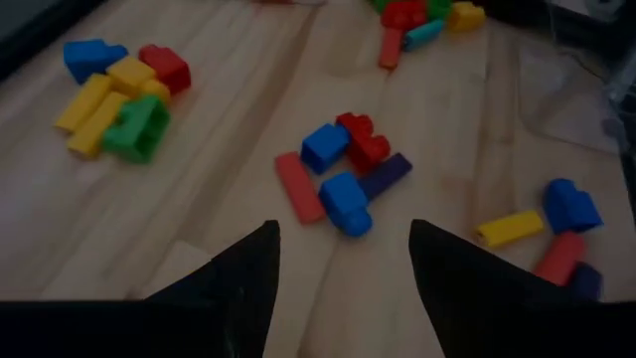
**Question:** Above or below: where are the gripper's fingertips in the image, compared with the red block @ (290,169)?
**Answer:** The gripper's fingertips appear below the red block @ (290,169) in the image.

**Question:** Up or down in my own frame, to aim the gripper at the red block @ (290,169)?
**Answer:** To aim directly at the red block @ (290,169), the end effector must shift, in its own frame, down.

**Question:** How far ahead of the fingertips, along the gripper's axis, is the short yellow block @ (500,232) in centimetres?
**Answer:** 20cm in the pointing direction.

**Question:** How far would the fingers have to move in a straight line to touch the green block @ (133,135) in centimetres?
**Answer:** The gap is 27cm.

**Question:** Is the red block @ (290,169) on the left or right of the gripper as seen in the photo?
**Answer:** Should be left.

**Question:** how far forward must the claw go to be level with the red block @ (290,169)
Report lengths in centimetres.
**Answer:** Estimated 22cm.

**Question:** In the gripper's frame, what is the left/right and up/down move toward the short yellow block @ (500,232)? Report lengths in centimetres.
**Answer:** The in-plane displacement from the gripper axis to the short yellow block @ (500,232) amounts to 18cm to the right and 11cm down.

